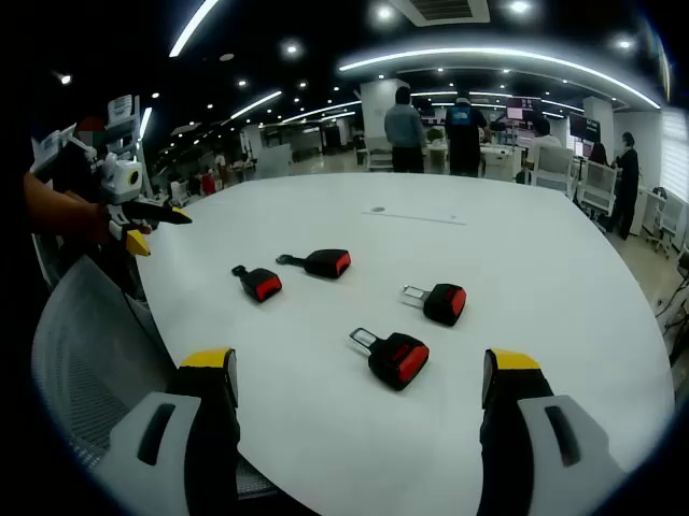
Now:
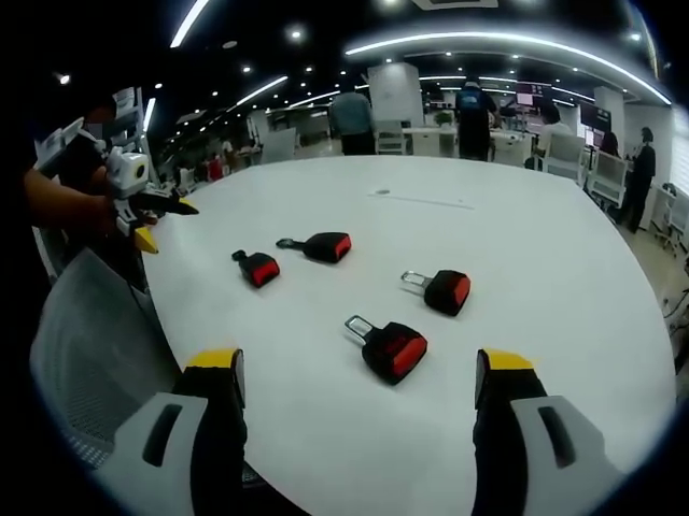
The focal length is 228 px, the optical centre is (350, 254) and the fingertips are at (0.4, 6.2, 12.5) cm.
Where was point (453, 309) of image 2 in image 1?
[451, 319]
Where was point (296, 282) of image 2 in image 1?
[298, 297]
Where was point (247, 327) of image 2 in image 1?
[249, 340]
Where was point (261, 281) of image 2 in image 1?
[263, 295]
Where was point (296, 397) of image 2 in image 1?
[303, 405]
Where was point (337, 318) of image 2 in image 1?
[340, 331]
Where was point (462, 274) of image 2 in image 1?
[458, 287]
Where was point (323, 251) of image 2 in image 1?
[324, 267]
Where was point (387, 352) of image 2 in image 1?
[392, 360]
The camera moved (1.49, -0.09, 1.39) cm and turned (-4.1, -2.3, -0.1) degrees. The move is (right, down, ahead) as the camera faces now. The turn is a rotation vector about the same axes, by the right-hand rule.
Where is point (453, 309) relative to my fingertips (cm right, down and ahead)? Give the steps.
Same point in image 1: (451, 319)
Lens distortion: small
With the camera's turn undone = (451, 319) rotated by (4.1, 2.3, 0.1) degrees = (460, 303)
Parallax in x = 460 - 453 = 7 px, too small to triangulate
Depth ≈ 24.4 cm
Right of the camera ≈ 12.1 cm
Down from the camera ≈ 6.4 cm
From the fingertips = (right, down, depth) - fingertips = (12.1, 6.4, 24.4) - (0.4, 6.2, 12.5) = (11.7, 0.2, 11.9) cm
Between the fingers? no
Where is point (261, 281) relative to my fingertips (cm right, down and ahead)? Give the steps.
Same point in image 1: (263, 295)
Lens distortion: small
With the camera's turn undone = (263, 295) rotated by (4.1, 2.3, 0.1) degrees = (274, 278)
Parallax in x = 274 - 261 = 13 px
Pixels from centre = 274 - 350 = -76 px
Depth = (focal length × move right - pixels from centre × move ahead) / parallax = (228 × 1.49 - (-76) × 1.39) / 13 = (339.72 - (-105.64)) / 13 = 445.36 / 13 = 34.3 cm
Right of the camera ≈ -14.3 cm
Down from the camera ≈ 4.2 cm
From the fingertips = (right, down, depth) - fingertips = (-14.3, 4.2, 34.3) - (0.4, 6.2, 12.5) = (-14.7, -2.0, 21.8) cm
Between the fingers? no
